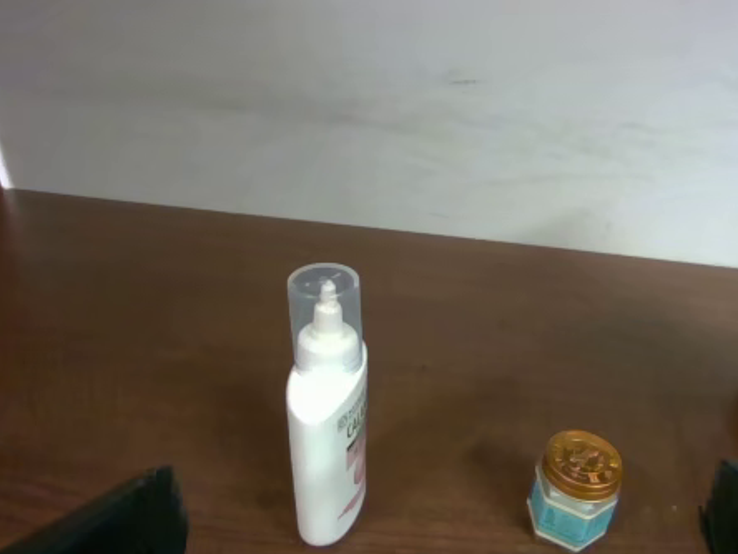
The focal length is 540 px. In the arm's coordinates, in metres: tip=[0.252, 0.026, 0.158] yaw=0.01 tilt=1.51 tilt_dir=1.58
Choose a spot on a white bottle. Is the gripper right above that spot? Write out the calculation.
White bottle: pixel (328, 375)
Where the gripper would land: below the image
Gap right in the image ≈ -0.045 m
Gap up in the image ≈ 0.114 m
Image right, in the arm's axes = (cos(yaw), sin(yaw)) = (cos(0.01), sin(0.01)) = (1.000, 0.010)
Image up, in the arm's axes = (-sin(yaw), cos(yaw)) = (-0.010, 1.000)
Move = gap right × image right + gap up × image up = -0.045 × (1.000, 0.010) + 0.114 × (-0.010, 1.000) = (-0.046, 0.114) m
Target = tip + move = (0.252, 0.026) + (-0.046, 0.114) = (0.206, 0.140) m
Distance to move = √((-0.046)² + 0.114²) = 0.123 m
Lined up (within 0.02 m)? 0.123 ≥ 0.02, so no
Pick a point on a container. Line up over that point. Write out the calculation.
Container: pixel (572, 501)
Where the gripper would land: below the image
Gap right in the image ≈ 0.073 m
Gap up in the image ≈ 0.114 m
Image right, in the arm's axes = (cos(yaw), sin(yaw)) = (cos(0.01), sin(0.01)) = (1.000, 0.010)
Image up, in the arm's axes = (-sin(yaw), cos(yaw)) = (-0.010, 1.000)
Move = gap right × image right + gap up × image up = 0.073 × (1.000, 0.010) + 0.114 × (-0.010, 1.000) = (0.072, 0.115) m
Target = tip + move = (0.252, 0.026) + (0.072, 0.115) = (0.324, 0.141) m
Distance to move = √(0.072² + 0.115²) = 0.136 m
Already lined up (within 0.02 m)? 0.136 ≥ 0.02, so no
